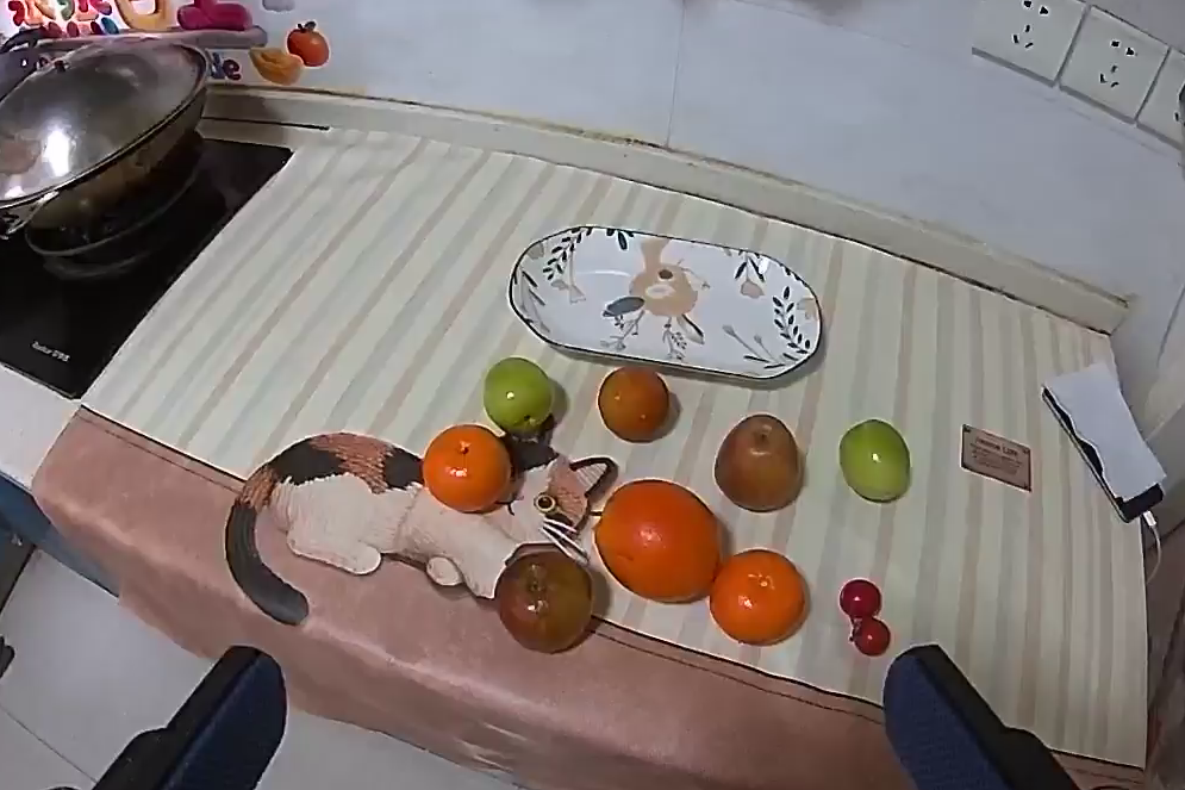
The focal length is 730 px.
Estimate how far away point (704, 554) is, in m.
0.468
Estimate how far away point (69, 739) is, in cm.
107.2
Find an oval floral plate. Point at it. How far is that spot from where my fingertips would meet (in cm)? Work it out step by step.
Where the fingertips would meet: at (580, 627), depth ≈ 13.1 cm
Oval floral plate: at (612, 292), depth ≈ 65.7 cm
Ahead = object depth − fingertip depth = 65.7 − 13.1 = 52.6 cm
Right of the fingertips ≈ 2.8 cm
Down from the fingertips ≈ -16.6 cm
Straight-line distance = √(ahead² + right² + down²) = √(52.6² + 2.8² + (-16.6)²) = 55.2 cm
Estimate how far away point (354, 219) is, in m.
0.719
